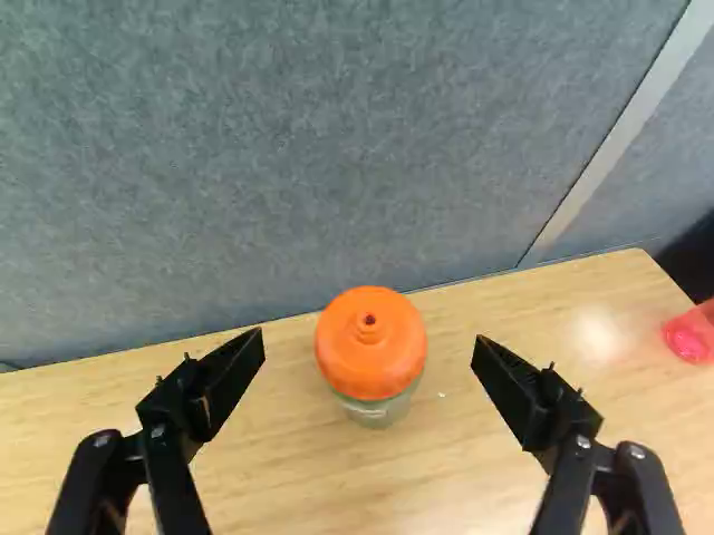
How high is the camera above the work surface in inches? The camera is at 14in.
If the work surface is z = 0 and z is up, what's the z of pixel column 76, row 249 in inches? Its height is 7in.
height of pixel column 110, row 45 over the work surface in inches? Its height is 12in.
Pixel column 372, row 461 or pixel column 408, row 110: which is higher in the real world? Pixel column 408, row 110 is higher.
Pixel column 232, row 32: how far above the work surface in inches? Its height is 12in.
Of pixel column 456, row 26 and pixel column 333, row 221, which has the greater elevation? It's pixel column 456, row 26.
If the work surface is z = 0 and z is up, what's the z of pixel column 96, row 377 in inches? It's 0in up.
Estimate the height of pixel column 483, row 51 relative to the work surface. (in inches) Its height is 11in.
